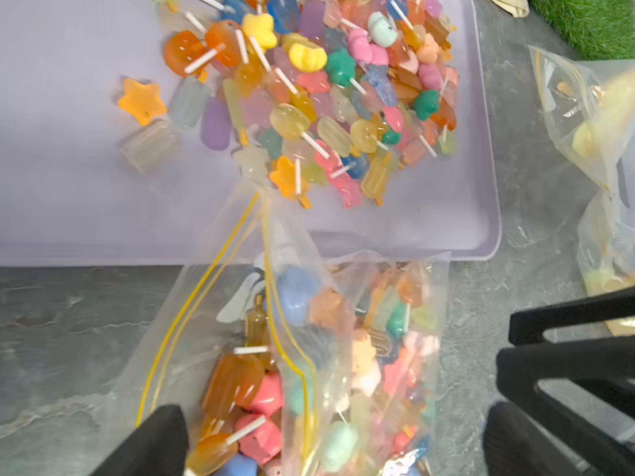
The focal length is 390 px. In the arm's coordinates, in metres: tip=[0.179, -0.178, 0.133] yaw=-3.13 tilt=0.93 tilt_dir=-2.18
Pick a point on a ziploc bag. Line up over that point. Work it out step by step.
Ziploc bag: at (270, 391)
Going straight down, the gripper lands at: (173, 370)
Error right in the picture ≈ 0.041 m
Error up in the picture ≈ -0.010 m
Picture right, in the arm's axes = (cos(yaw), sin(yaw)) = (cos(-3.13), sin(-3.13)) = (-1.000, -0.012)
Picture up, in the arm's axes = (-sin(yaw), cos(yaw)) = (0.012, -1.000)
Move = error right × picture right + error up × picture up = 0.041 × (-1.000, -0.012) + (-0.010) × (0.012, -1.000) = (-0.041, 0.010) m
New position = tip + move = (0.179, -0.178) + (-0.041, 0.010) = (0.138, -0.168) m
Distance to move = √((-0.041)² + 0.010²) = 0.042 m
Lined up already (within 0.02 m)? 0.042 ≥ 0.02, so no
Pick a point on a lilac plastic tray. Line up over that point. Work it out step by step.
Lilac plastic tray: at (13, 185)
Going straight down, the gripper lands at: (173, 370)
Error right in the picture ≈ -0.072 m
Error up in the picture ≈ 0.073 m
Picture right, in the arm's axes = (cos(yaw), sin(yaw)) = (cos(-3.13), sin(-3.13)) = (-1.000, -0.012)
Picture up, in the arm's axes = (-sin(yaw), cos(yaw)) = (0.012, -1.000)
Move = error right × picture right + error up × picture up = -0.072 × (-1.000, -0.012) + 0.073 × (0.012, -1.000) = (0.073, -0.072) m
New position = tip + move = (0.179, -0.178) + (0.073, -0.072) = (0.252, -0.250) m
Distance to move = √(0.073² + (-0.072)²) = 0.103 m
Lined up already (within 0.02 m)? 0.103 ≥ 0.02, so no
